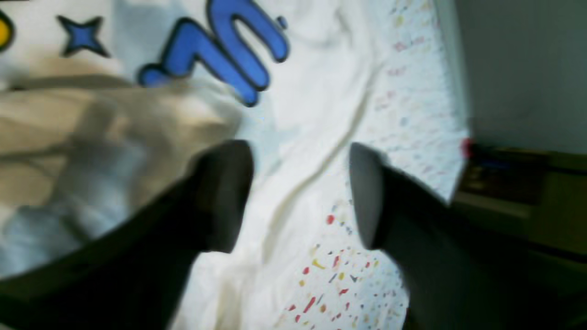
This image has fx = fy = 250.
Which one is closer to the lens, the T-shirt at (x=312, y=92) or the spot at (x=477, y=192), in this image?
The T-shirt at (x=312, y=92)
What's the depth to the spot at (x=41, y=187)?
13.0 cm
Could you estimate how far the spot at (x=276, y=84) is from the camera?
21.1 cm
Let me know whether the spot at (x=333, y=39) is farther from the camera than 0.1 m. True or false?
True
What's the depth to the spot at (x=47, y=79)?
12.3 cm
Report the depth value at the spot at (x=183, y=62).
16.2 cm
